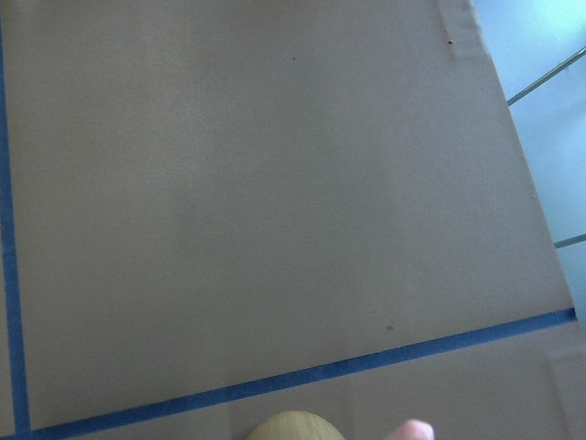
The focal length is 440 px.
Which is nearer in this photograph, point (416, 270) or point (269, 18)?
point (416, 270)

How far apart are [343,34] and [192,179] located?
0.179 meters

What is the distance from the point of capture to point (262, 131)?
0.354m

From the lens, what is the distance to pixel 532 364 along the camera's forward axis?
330 millimetres

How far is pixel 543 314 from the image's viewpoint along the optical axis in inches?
13.31

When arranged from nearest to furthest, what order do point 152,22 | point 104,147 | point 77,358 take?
point 77,358 → point 104,147 → point 152,22

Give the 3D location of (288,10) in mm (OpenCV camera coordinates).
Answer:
(-4, -180, 378)

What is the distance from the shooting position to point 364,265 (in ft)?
1.106

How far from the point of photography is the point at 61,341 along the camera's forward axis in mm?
312

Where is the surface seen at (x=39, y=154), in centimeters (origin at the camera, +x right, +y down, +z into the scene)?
(-19.4, -5.0, 33.8)

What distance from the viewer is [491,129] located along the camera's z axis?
1.204 feet

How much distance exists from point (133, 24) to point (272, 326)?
0.271 meters

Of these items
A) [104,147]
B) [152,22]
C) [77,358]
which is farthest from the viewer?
[152,22]

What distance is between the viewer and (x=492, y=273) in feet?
1.122

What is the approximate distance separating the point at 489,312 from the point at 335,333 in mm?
118

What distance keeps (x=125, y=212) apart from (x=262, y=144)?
0.117 m

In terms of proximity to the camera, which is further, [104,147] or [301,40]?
[301,40]

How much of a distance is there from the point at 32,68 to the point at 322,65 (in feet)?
0.771

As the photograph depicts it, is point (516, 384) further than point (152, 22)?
No

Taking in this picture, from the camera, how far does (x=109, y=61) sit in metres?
0.358

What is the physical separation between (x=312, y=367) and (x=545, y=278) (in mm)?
193

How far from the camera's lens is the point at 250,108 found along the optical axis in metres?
0.357

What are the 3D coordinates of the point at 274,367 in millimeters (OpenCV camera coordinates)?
(-13, 106, 318)
